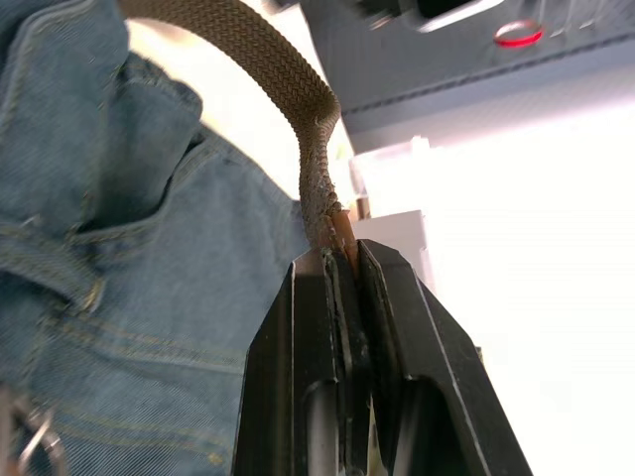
the spot at pixel (38, 72) vs the spot at pixel (303, 302), which is further away
Answer: the spot at pixel (38, 72)
Any idea how far the spot at pixel (38, 72) is from the spot at pixel (203, 321) in centimeters?
Answer: approximately 14.2 cm
Which is closer: the spot at pixel (132, 154), the spot at pixel (517, 234)?
Answer: the spot at pixel (132, 154)
Can you estimate how far the spot at pixel (132, 154) is from the spot at pixel (303, 302) in centimeters?
Answer: approximately 16.5 cm
Say the depth of the spot at pixel (143, 91). (Unit: centimeters)
Answer: approximately 21.1 cm
what depth is the spot at pixel (203, 321) at
(Unit: centimeters)
Answer: approximately 22.5 cm
Need depth of the spot at pixel (154, 257) from the camera. (Unit: centimeters)
Answer: approximately 19.6 cm
